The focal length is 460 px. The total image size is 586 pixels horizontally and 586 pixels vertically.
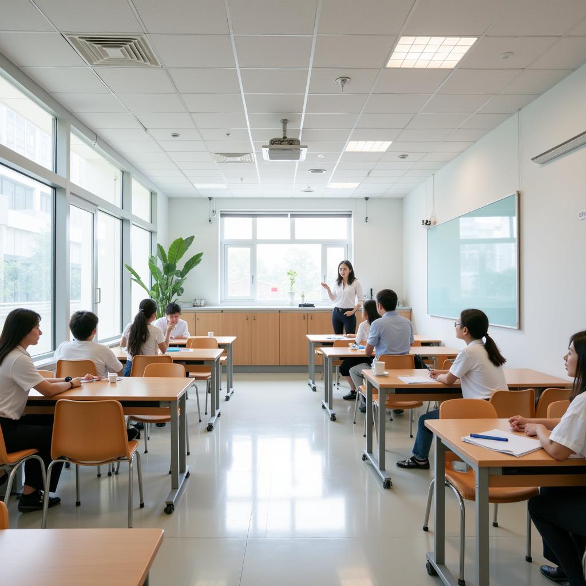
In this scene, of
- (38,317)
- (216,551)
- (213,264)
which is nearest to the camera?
(216,551)

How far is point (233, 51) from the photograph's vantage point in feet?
11.8

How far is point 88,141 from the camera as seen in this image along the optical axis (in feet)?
17.7

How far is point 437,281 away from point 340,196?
2806 mm

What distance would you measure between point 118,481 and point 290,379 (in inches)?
178

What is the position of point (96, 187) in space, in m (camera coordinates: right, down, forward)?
(-2.55, -1.36, 5.91)

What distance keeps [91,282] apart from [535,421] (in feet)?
17.1

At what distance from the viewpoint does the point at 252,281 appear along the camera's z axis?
939 cm

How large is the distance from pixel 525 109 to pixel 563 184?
110 cm

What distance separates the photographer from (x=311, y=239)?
9.41 meters

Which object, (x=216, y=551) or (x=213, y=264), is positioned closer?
(x=216, y=551)

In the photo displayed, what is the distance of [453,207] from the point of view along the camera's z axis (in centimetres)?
657

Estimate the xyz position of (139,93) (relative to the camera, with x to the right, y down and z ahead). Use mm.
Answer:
(-1473, -1912, 4371)

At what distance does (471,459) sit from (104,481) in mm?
2841

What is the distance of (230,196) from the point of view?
9039 mm

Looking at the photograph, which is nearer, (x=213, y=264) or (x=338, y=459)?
(x=338, y=459)

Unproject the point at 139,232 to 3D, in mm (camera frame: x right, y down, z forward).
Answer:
(-2640, -1051, 7863)

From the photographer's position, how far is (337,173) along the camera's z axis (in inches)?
289

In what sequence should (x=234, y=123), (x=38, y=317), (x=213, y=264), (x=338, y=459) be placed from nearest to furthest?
(x=38, y=317) < (x=338, y=459) < (x=234, y=123) < (x=213, y=264)

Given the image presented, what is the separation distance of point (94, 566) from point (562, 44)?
14.2 feet

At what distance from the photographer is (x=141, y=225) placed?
7.57m

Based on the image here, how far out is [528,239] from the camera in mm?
4621

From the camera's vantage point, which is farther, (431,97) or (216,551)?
(431,97)
